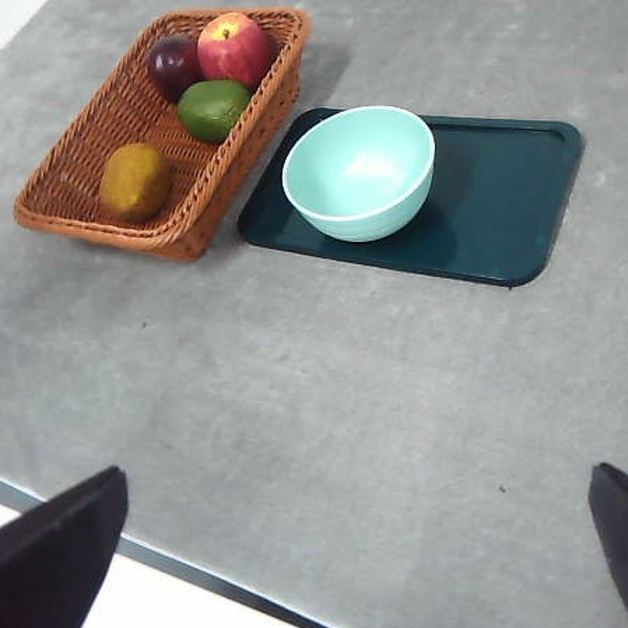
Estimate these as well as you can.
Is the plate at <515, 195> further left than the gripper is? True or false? False.
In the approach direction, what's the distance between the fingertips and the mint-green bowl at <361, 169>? 44.1 centimeters.
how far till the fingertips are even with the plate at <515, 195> 39.9 centimeters.
